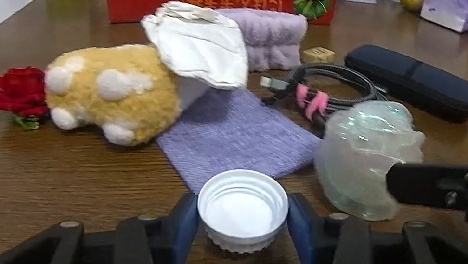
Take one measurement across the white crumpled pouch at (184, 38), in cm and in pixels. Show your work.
True span ~ 7.9 cm
Endpoints: (140, 23), (248, 60)
Span in the image = sqrt((248 - 140)**2 + (60 - 23)**2) = 114 px
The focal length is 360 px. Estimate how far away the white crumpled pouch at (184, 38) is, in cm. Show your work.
Depth = focal length * true span / span in the image = 360 * 7.9 / 114 = 24.9 cm
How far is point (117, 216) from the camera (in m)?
0.18
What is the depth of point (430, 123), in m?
0.29
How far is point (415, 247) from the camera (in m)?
0.08
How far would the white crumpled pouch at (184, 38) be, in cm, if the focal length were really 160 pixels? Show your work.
Depth = focal length * true span / span in the image = 160 * 7.9 / 114 = 11.1 cm
